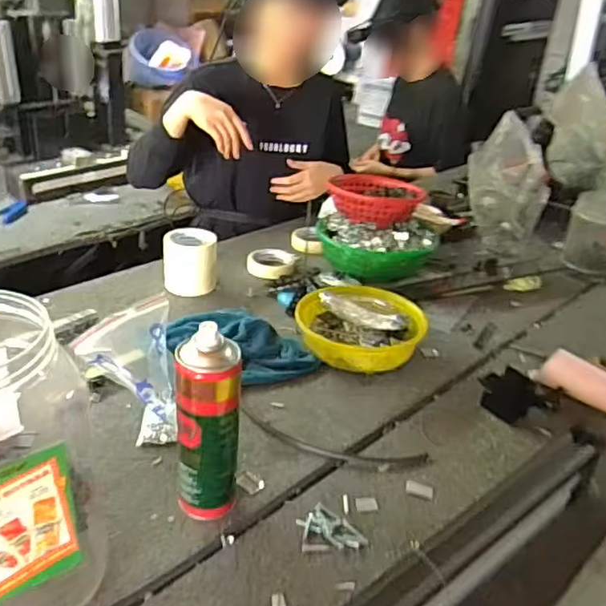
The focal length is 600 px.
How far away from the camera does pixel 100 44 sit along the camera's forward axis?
2043 millimetres

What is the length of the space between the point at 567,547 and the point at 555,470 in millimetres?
93

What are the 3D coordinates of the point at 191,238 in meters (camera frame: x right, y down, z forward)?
(-0.216, -0.122, 1.144)

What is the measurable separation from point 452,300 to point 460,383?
0.308m

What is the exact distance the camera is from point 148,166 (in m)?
1.411

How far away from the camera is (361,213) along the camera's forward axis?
1308 mm

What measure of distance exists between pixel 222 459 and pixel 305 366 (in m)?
0.319

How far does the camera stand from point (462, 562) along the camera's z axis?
549 millimetres

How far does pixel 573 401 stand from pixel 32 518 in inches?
30.01

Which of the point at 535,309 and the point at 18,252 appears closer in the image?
the point at 535,309

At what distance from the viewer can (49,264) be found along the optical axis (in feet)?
6.370

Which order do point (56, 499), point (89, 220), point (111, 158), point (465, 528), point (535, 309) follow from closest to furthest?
point (56, 499) < point (465, 528) < point (535, 309) < point (89, 220) < point (111, 158)

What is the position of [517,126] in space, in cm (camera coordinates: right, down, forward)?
(51.9, -43.2, 158.0)

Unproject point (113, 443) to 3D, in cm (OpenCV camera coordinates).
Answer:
(-24.5, 18.1, 74.7)

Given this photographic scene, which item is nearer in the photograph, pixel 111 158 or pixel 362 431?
pixel 362 431

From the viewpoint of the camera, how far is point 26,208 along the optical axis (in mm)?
1834

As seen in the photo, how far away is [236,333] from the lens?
3.116 feet

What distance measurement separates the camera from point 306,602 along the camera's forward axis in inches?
22.66

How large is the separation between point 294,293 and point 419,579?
684 millimetres

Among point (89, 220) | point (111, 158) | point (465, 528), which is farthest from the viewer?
point (111, 158)

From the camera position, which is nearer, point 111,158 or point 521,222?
point 521,222

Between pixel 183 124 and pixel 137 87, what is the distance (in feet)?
4.486

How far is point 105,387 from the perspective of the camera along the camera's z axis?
2.767 ft
